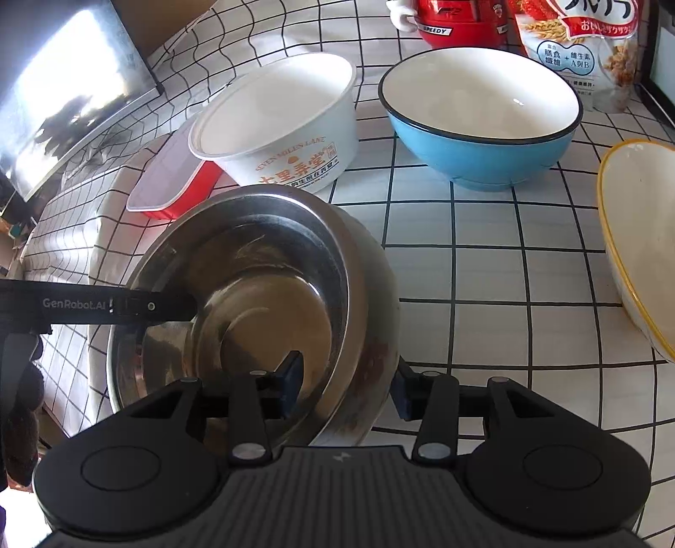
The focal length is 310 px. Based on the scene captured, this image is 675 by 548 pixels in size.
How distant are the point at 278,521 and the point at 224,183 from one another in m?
0.322

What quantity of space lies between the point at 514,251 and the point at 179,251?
20.9 centimetres

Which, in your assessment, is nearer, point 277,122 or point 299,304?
point 299,304

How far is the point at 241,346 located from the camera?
174mm

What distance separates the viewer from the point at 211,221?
0.554ft

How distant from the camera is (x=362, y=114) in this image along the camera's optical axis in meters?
0.290

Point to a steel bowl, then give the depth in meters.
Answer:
[262,295], 0.180 meters

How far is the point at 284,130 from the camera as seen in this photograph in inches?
11.41

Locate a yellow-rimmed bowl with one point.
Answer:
(641, 245)

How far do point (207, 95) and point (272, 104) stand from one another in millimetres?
197

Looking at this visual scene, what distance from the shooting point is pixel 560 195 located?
18.7 centimetres

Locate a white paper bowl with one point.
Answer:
[287, 122]

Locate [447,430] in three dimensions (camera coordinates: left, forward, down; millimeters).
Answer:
(-23, 62, 33)

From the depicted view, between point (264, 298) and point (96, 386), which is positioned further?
point (96, 386)

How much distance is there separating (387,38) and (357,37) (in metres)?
0.037

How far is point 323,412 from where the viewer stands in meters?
0.094

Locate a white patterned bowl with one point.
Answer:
(380, 337)

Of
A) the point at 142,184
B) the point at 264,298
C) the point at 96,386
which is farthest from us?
the point at 142,184

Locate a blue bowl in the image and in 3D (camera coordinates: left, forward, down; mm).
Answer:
(485,139), at (-73, 137, -74)

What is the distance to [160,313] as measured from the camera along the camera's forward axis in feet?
0.499

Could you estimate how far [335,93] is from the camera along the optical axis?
247 mm

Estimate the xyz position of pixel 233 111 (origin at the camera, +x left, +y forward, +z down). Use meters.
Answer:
(0.103, 0.253, -0.164)
